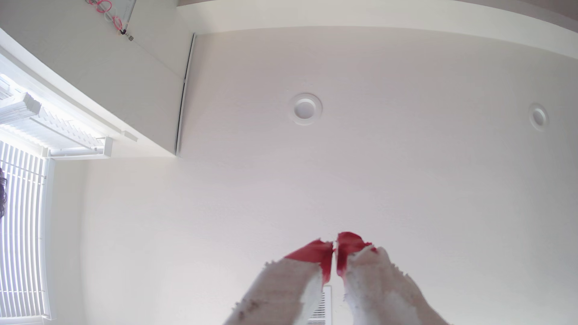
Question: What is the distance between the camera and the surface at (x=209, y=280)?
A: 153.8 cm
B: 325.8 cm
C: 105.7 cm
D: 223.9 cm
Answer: C

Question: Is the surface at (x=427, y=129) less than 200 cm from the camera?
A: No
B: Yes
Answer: B

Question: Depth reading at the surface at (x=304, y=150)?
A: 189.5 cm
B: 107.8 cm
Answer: B

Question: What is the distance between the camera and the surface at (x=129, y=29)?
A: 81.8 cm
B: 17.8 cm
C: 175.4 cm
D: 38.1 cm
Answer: A

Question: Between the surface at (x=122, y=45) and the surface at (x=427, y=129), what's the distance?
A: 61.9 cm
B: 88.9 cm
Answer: B

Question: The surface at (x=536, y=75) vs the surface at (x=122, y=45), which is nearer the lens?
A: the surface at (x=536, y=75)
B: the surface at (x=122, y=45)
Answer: B

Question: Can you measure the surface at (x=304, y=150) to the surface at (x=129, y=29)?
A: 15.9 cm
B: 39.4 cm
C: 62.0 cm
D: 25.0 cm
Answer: C

